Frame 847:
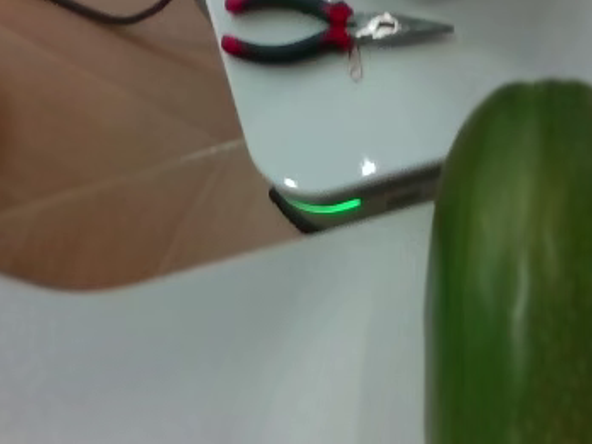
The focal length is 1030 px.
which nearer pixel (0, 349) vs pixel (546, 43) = Pixel (0, 349).
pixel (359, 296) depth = 0.195 m.
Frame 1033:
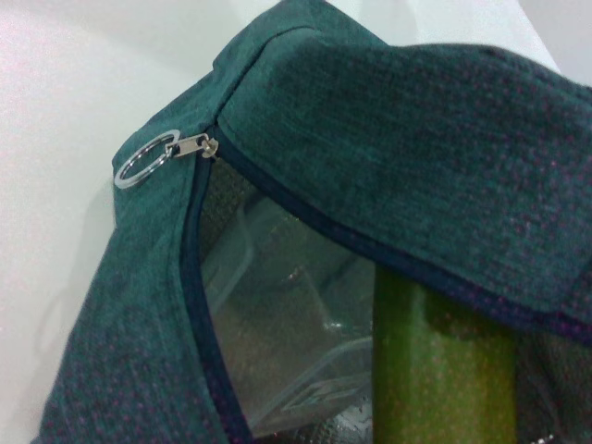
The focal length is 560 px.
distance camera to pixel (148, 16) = 0.291 m.
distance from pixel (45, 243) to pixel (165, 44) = 0.122 m.
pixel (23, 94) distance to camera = 0.243 m.
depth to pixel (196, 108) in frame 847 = 0.930 m.
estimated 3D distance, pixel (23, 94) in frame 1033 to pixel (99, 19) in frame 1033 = 0.056 m.
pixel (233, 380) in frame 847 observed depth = 0.196 m.
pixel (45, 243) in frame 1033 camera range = 0.238 m.
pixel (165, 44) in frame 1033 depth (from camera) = 0.294 m.
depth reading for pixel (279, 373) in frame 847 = 0.195 m.
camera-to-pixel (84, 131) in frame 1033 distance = 0.257 m.
